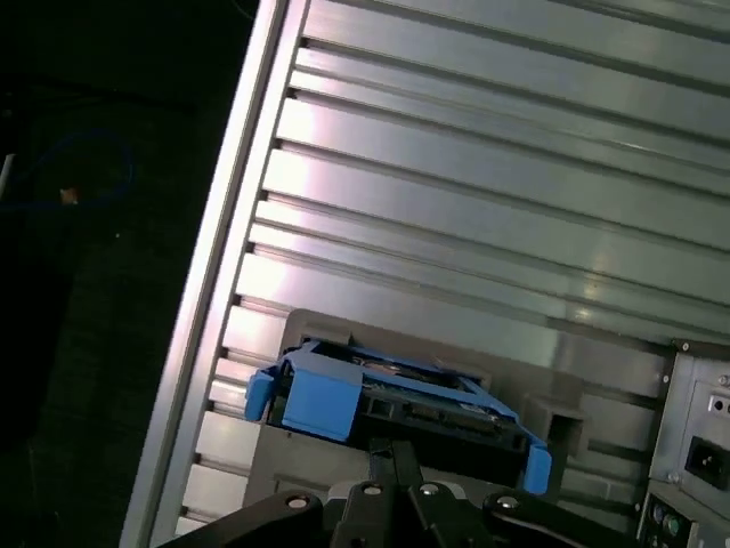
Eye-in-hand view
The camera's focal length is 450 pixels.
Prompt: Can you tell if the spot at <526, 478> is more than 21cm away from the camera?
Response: no

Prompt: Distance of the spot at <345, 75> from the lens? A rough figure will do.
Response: 34cm

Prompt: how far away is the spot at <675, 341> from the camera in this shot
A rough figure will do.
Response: 32cm

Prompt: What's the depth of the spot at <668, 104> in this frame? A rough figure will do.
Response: 33cm

